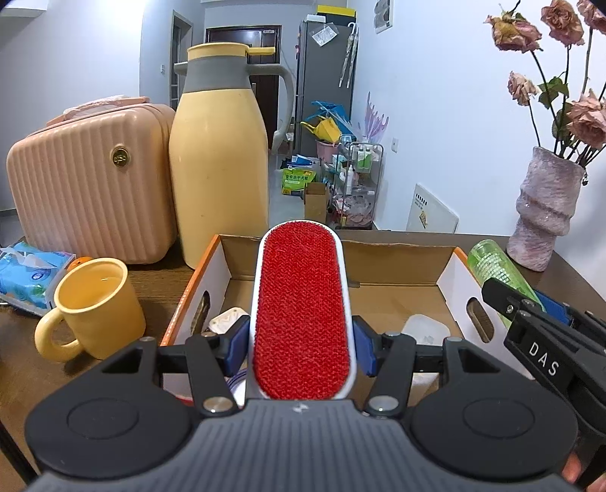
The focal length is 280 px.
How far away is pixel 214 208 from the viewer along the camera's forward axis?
35.1 centimetres

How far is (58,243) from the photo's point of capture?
13.16 inches

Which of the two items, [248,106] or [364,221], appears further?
[364,221]

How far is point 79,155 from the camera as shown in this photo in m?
0.275

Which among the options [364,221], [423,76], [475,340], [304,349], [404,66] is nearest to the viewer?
[304,349]

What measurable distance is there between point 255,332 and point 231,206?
0.257 metres

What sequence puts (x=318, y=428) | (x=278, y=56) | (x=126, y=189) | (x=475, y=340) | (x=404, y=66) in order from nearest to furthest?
(x=318, y=428) → (x=475, y=340) → (x=126, y=189) → (x=404, y=66) → (x=278, y=56)

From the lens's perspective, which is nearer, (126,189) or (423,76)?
(126,189)

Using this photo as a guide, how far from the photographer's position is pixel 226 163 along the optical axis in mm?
328

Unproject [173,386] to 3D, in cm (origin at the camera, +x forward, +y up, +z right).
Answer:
(18.7, -10.4, -10.1)

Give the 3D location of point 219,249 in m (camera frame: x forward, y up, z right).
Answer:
(0.343, 0.004, -0.103)

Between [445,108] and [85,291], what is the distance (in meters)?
1.414

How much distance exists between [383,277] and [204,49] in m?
0.383

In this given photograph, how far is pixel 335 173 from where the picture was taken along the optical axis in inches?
87.51

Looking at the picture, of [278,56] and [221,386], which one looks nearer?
[221,386]

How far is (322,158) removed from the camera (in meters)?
2.584

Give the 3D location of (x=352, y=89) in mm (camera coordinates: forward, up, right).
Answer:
(2482, 1641, 511)

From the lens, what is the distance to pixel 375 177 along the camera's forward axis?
1939mm

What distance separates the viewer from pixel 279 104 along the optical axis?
3.856 metres

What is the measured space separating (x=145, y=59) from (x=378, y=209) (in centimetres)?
247.1

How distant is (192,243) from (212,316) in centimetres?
12.4

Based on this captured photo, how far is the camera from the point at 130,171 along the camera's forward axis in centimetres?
30.4

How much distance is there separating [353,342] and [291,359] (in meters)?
0.030
